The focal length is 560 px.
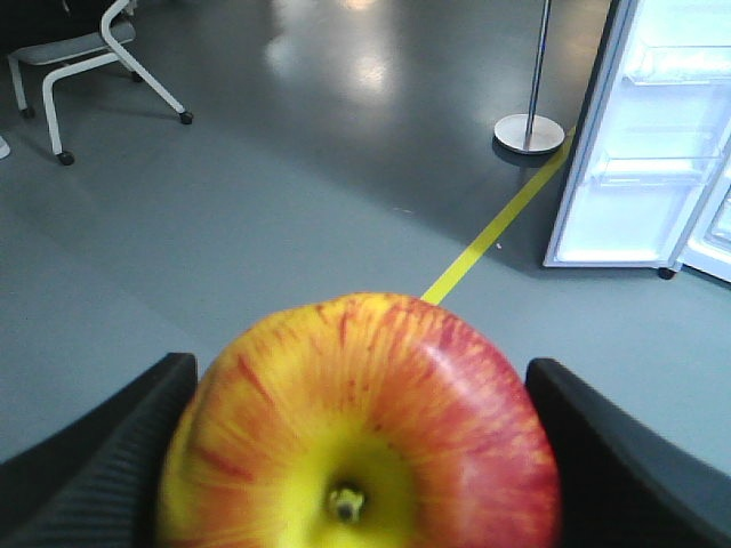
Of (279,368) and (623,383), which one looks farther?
(623,383)

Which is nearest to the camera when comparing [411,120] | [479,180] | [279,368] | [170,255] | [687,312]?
[279,368]

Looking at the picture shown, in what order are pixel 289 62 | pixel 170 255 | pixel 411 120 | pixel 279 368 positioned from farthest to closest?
pixel 289 62, pixel 411 120, pixel 170 255, pixel 279 368

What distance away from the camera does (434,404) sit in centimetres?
9.0

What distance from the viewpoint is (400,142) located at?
2307 millimetres

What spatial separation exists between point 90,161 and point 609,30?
191.6cm

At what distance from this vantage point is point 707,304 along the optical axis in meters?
1.628

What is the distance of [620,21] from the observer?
117.2cm

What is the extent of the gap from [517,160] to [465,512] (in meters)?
2.215

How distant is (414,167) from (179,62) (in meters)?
1.475

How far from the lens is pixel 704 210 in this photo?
5.041 ft

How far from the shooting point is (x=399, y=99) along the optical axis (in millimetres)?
2555

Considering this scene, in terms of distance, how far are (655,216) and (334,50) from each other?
1957mm

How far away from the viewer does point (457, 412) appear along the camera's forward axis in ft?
0.296

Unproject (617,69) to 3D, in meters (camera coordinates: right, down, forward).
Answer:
(0.549, -0.406, 1.222)

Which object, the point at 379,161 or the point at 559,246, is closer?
the point at 559,246

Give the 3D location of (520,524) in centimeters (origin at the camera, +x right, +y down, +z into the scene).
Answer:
(2.3, 4.0, 8.5)

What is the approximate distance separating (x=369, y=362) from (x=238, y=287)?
66.59 inches

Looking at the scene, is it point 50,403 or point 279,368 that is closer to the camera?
point 279,368

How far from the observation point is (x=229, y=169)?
219.2 centimetres

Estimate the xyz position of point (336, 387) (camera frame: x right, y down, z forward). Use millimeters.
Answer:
(-4, 21, 91)

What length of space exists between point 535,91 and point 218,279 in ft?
4.405

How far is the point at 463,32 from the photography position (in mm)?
3069
